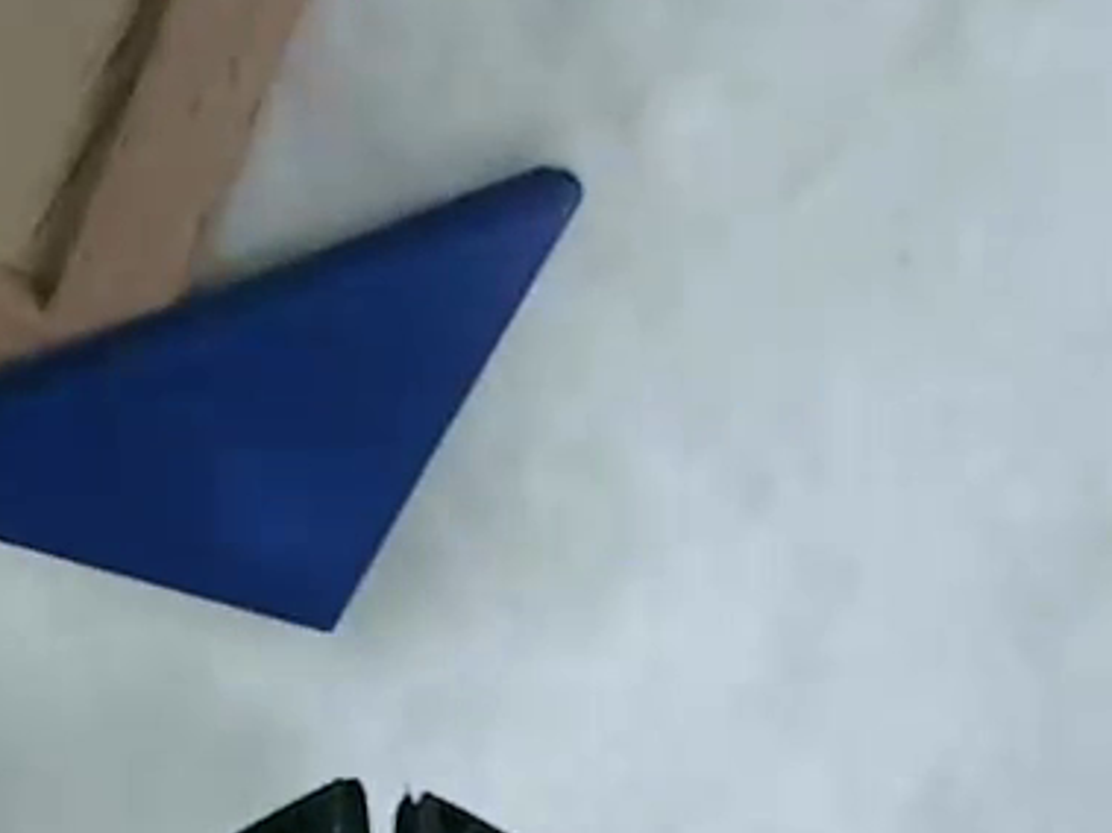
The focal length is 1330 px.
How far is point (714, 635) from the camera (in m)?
0.16
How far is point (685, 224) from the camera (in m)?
0.14
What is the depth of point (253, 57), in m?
0.13
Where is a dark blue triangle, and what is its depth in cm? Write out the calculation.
Pixel: (230, 447)
Opposite edges: (190, 299), (313, 626)
Span in pixels = sqrt((313 - 190)^2 + (626 - 299)^2) = 349 px
Actual span: about 3.9 cm
Depth = focal length * actual span / span in pixels = 1330 * 3.9 / 349 = 14.9 cm
